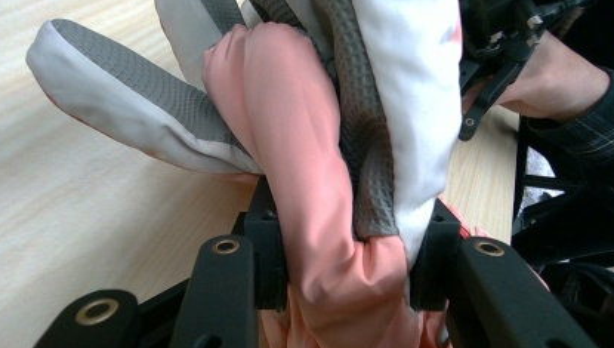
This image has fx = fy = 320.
(1) Quick one: how much further out is the spot at x=117, y=245 than the spot at x=272, y=261?
Solution: 65 mm
(2) How far from the camera would you say the spot at x=552, y=230 is?
Solution: 433 mm
(3) Tell me how far into the scene the spot at x=79, y=57 sits, measured from the camera.
Solution: 78 mm
(4) how far is the spot at x=117, y=245 from the spot at x=79, y=57 in real life
Solution: 92 mm
(5) Does the spot at x=493, y=135 lie beyond 650 mm of the camera?
Solution: No
(6) Find the depth of the spot at x=135, y=237.
Solution: 147 mm
(7) Camera-to-spot at x=127, y=175 range?
Solution: 156 mm
